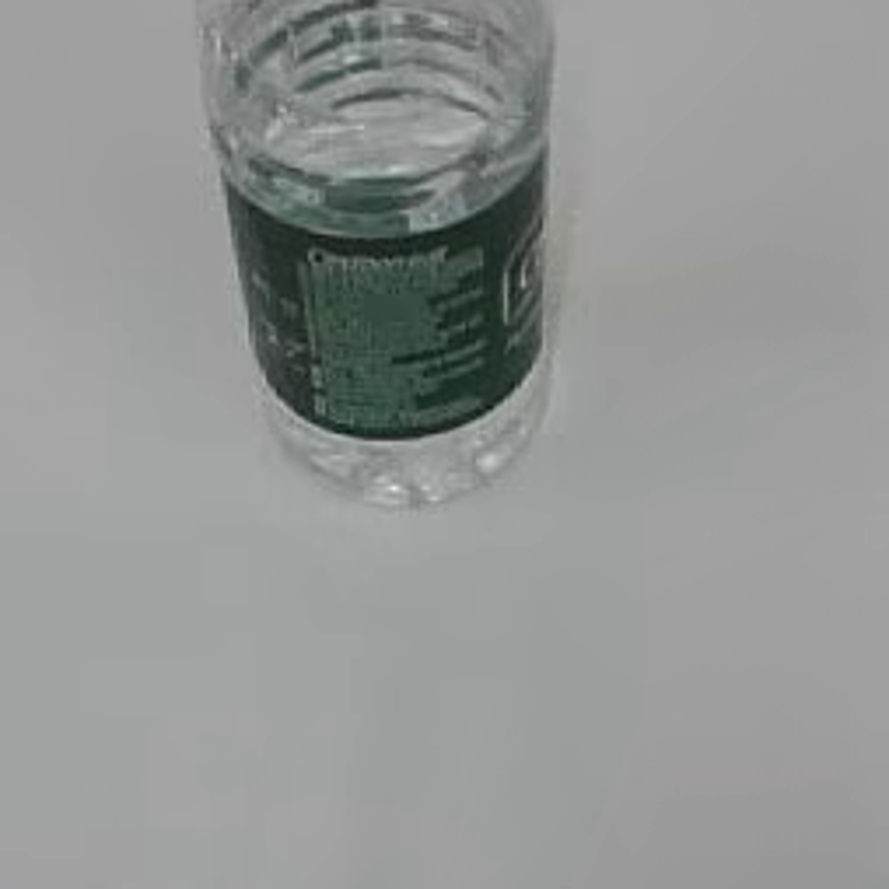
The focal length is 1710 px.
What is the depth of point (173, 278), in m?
0.385
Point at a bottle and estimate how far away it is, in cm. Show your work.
Position in the image: (376, 166)
Opposite edges: (215, 161), (551, 161)
Apparent size = 551 - 215 = 336 px
True size ≈ 5.6 cm
Distance from the camera = focal length · true size / apparent size = 1710 · 5.6 / 336 = 28.5 cm
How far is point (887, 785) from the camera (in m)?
0.309
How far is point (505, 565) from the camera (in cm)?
34.0
